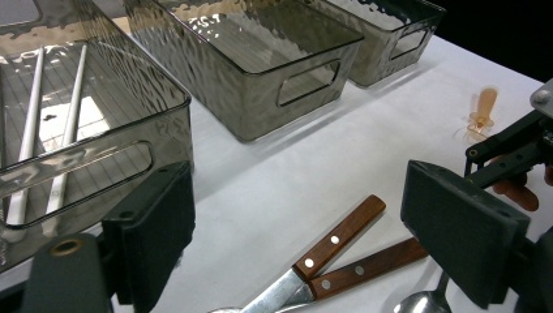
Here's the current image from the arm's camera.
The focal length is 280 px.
The camera is separated from the knife handle located at column 308, row 266 by 7.4 inches.
The true width of the knife handle located at column 308, row 266 is 0.6 inches.
A straight line from the thin white stick located at column 72, row 125 to the knife handle located at column 308, row 266 would be 9.2 inches long.
